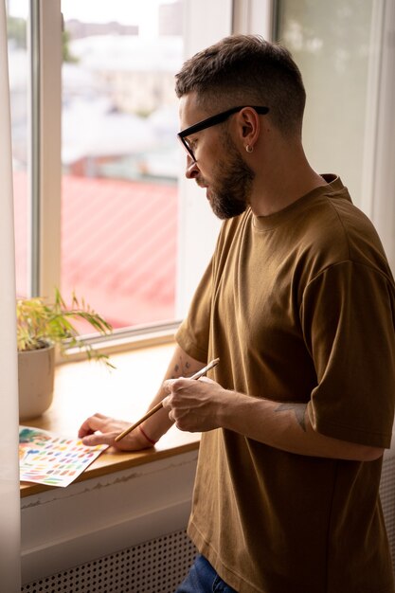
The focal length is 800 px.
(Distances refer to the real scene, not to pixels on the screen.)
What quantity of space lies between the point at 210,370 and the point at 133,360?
91 centimetres

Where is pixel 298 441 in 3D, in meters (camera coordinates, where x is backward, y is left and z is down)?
(-1.30, -0.16, 0.24)

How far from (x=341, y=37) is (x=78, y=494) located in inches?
61.0

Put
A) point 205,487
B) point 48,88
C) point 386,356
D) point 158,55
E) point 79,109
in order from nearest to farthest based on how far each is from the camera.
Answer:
point 386,356 → point 205,487 → point 48,88 → point 158,55 → point 79,109

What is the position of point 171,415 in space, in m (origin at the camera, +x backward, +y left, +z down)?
(-1.44, 0.05, 0.21)

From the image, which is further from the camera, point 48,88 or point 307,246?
point 48,88

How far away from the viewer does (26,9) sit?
2135 millimetres

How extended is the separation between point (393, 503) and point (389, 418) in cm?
122

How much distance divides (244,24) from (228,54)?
120 centimetres

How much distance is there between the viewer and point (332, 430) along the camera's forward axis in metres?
1.26

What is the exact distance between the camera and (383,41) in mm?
2277

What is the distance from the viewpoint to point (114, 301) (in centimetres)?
746

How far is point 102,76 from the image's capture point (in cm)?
480

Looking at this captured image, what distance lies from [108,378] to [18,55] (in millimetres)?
924

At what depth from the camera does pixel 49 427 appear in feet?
6.31

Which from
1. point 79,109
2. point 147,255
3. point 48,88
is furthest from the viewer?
point 147,255

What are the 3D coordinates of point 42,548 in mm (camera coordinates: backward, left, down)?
(-1676, 324, 525)

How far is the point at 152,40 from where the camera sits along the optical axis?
2764mm

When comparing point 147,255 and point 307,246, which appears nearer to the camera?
point 307,246

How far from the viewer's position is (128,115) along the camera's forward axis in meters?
6.38

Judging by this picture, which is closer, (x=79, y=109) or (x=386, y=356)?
(x=386, y=356)

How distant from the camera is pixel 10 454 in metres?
1.43

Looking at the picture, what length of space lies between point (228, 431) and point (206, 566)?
0.29 metres
